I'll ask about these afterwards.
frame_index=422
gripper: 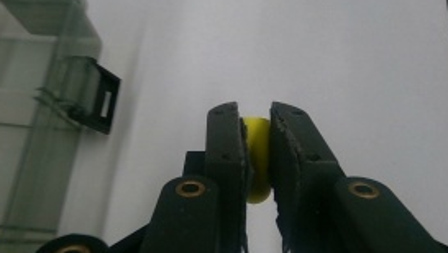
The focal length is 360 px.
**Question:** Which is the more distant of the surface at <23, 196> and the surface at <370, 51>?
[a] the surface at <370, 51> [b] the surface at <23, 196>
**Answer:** [a]

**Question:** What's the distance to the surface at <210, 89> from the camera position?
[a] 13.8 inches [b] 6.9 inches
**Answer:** [b]

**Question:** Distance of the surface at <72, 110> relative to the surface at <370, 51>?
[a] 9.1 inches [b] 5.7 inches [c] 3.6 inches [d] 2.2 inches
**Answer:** [b]

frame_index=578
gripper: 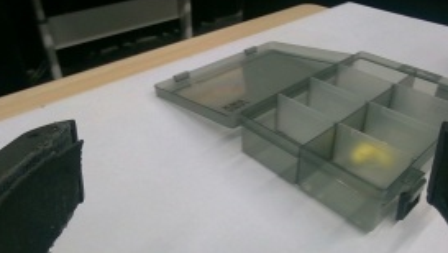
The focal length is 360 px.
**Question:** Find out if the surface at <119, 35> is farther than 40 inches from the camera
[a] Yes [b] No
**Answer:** [a]

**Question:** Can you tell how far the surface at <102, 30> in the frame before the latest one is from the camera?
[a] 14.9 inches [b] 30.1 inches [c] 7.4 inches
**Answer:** [c]

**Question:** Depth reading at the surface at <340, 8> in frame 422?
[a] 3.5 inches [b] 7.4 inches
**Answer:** [b]

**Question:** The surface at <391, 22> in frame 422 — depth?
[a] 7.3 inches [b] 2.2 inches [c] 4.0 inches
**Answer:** [a]

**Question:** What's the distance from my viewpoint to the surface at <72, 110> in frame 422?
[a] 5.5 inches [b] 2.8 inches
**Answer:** [a]

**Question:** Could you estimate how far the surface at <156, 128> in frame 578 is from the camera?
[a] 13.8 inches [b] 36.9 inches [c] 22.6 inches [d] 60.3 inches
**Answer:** [a]

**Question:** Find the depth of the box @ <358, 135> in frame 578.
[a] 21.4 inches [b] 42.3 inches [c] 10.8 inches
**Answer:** [c]

